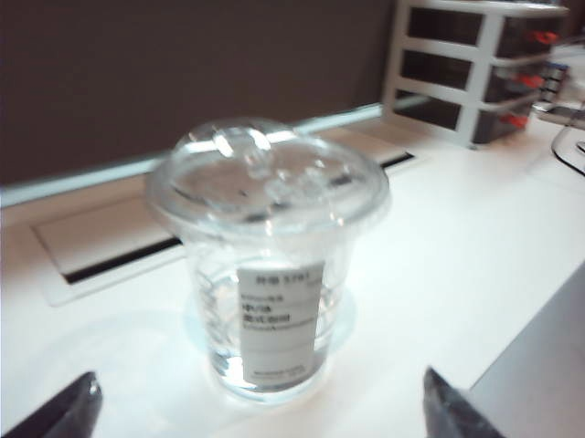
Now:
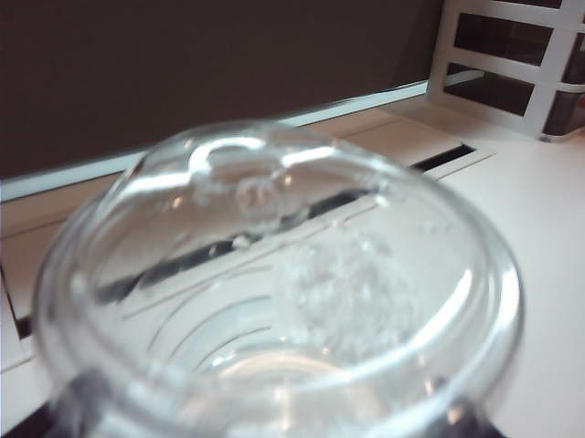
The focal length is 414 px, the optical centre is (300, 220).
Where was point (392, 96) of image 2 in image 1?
[353, 117]
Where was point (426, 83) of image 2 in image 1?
[379, 106]
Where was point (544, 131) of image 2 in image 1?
[471, 141]
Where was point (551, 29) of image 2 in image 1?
[471, 62]
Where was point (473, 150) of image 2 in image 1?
[413, 156]
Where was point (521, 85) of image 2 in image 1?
[451, 105]
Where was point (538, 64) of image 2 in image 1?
[463, 89]
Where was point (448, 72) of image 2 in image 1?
[396, 97]
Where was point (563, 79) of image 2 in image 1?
[483, 100]
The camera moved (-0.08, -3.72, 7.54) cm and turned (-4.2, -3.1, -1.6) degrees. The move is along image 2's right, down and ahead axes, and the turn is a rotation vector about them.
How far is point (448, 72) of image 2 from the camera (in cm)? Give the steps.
Same point in image 1: (396, 97)
Lens distortion: small
Corrected for the turn = (396, 97) rotated by (4.2, 3.1, 1.6) degrees = (427, 64)
Shift in x = 427 - 448 = -21 px
Pixels from centre = 427 - 300 = 127 px
Depth = (focal length · move right - pixels from centre · move ahead) / shift = (414 · (-0.08) - 127 · 7.54) / (-21) = (-33.12 - 957.58) / (-21) = -990.7 / (-21) = 47.2 cm
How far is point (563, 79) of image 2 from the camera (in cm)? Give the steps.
Same point in image 1: (483, 100)
Lens distortion: small
Corrected for the turn = (483, 100) rotated by (4.2, 3.1, 1.6) degrees = (519, 68)
Shift in x = 519 - 563 = -44 px
Pixels from centre = 519 - 300 = 219 px
Depth = (focal length · move right - pixels from centre · move ahead) / shift = (414 · (-0.08) - 219 · 7.54) / (-44) = (-33.12 - 1651.26) / (-44) = -1684.38 / (-44) = 38.3 cm
